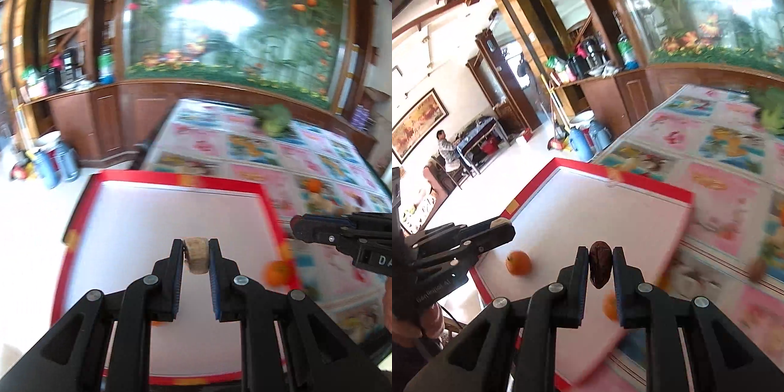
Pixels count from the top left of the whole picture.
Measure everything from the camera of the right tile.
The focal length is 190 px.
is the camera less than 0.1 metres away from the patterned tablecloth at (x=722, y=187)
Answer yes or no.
No.

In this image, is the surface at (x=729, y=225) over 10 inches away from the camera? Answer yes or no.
No.

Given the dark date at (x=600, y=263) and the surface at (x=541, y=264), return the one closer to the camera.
dark date at (x=600, y=263)

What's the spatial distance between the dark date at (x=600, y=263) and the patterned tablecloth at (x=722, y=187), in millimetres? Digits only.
212

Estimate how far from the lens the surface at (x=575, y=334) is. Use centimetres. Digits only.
15.2

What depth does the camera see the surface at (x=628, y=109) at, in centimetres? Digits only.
136.5

